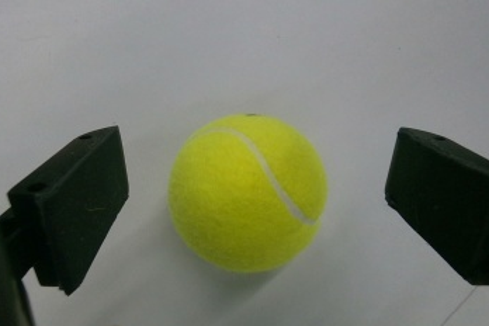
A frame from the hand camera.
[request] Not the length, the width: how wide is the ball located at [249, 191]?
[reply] 6.0 centimetres
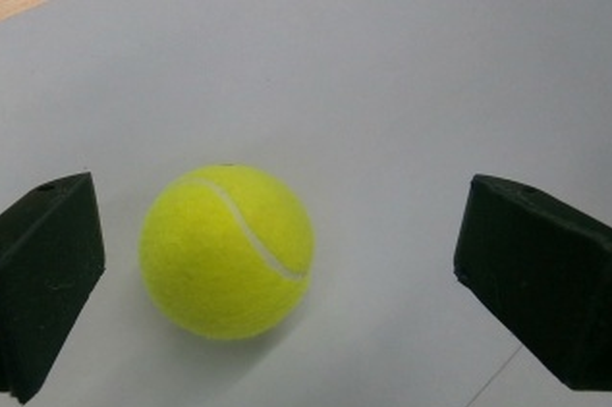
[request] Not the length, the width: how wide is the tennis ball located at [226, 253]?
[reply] 6.1 centimetres
